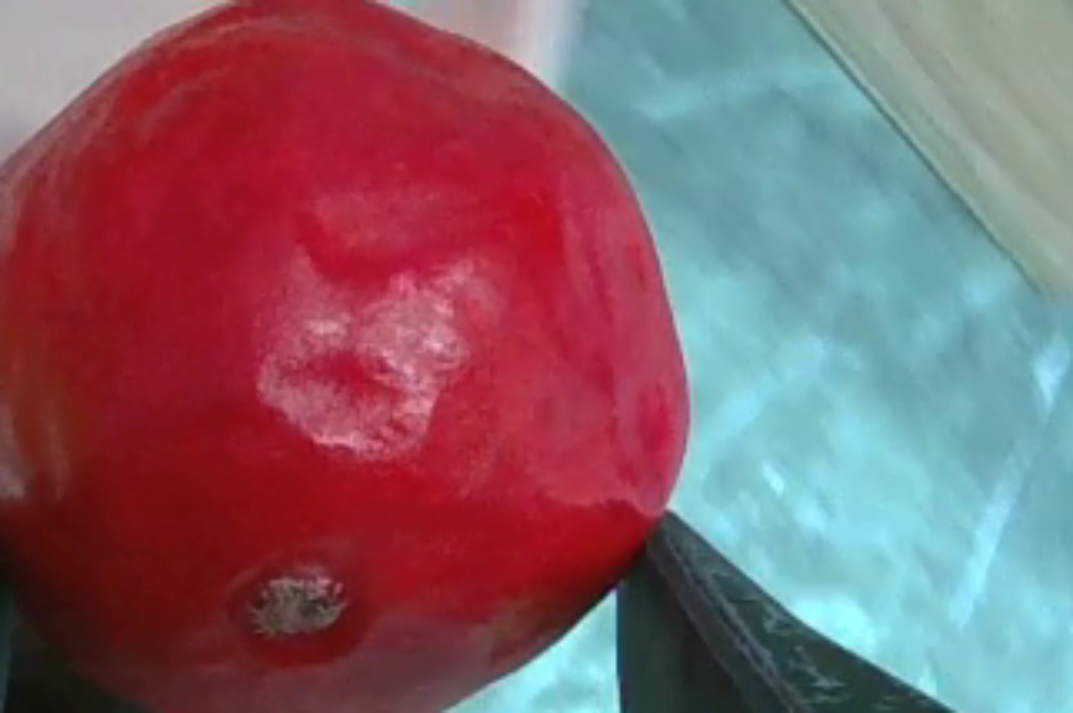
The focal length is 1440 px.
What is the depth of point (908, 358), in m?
0.399
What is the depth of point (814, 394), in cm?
37.4
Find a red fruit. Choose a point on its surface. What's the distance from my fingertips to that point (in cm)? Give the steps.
Where the fingertips would meet: pixel (327, 531), depth ≈ 14.9 cm
Red fruit: pixel (314, 361), depth ≈ 11.1 cm
Ahead = object depth − fingertip depth = 11.1 − 14.9 = -3.8 cm
Right of the fingertips ≈ 0.1 cm
Down from the fingertips ≈ -1.8 cm
Total distance = √(ahead² + right² + down²) = √((-3.8)² + 0.1² + (-1.8)²) = 4.2 cm
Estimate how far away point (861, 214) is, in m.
0.382
